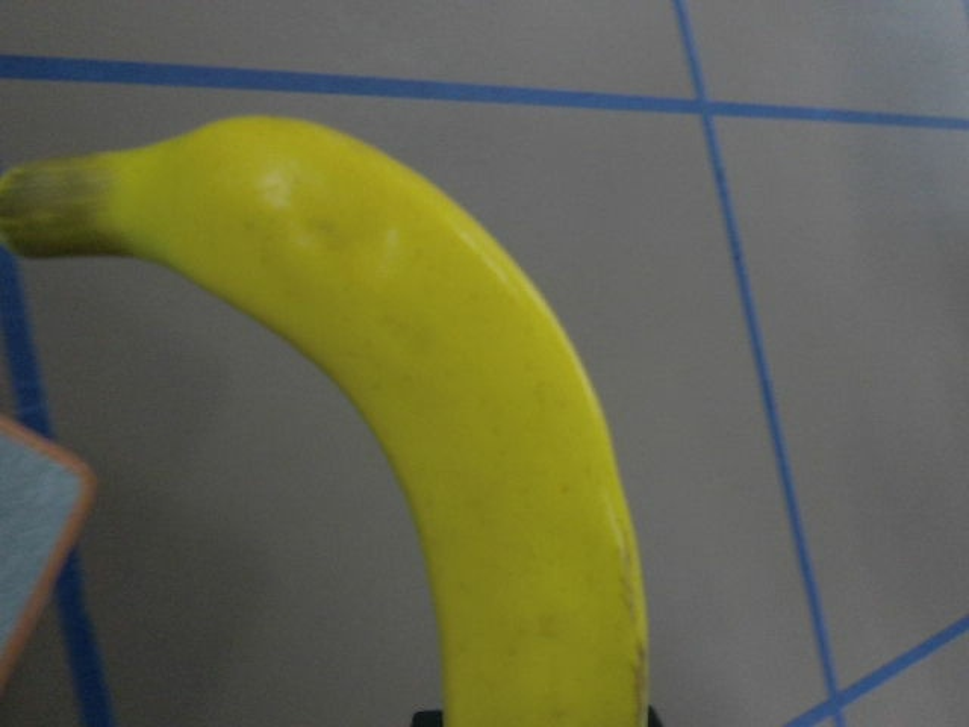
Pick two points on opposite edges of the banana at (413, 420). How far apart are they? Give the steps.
Actual size ≈ 12.9 cm
Opposite edges: (159, 143), (647, 675)
Size in the image = √((647 - 159)² + (675 - 143)²) = 722 px
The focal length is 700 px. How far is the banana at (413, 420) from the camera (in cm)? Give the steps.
Distance from the camera = focal length × actual size / size in the image = 700 × 12.9 / 722 = 12.5 cm
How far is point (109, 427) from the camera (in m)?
0.27
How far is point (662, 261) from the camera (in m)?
0.41
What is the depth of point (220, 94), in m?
0.30
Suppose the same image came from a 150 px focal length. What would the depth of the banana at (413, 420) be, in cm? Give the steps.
Distance from the camera = focal length × actual size / size in the image = 150 × 12.9 / 722 = 2.7 cm
